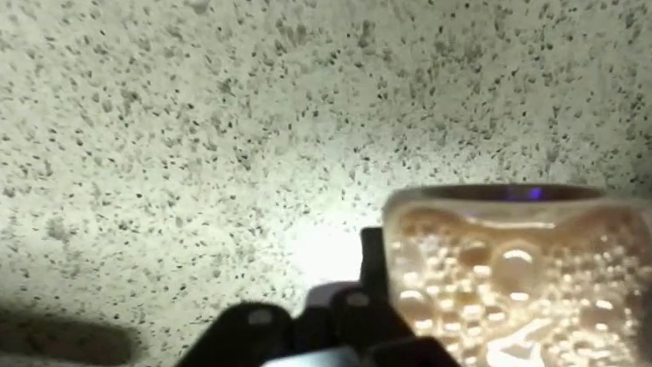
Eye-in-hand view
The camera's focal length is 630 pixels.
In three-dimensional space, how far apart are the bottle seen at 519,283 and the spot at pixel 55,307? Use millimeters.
314 millimeters
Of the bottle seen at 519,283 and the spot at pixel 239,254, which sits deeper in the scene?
The spot at pixel 239,254
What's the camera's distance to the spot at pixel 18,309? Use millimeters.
372 millimeters
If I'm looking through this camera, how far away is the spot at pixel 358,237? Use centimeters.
34.5 centimeters
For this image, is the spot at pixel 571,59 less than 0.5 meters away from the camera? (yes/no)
Yes
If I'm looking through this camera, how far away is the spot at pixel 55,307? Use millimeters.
371 millimeters
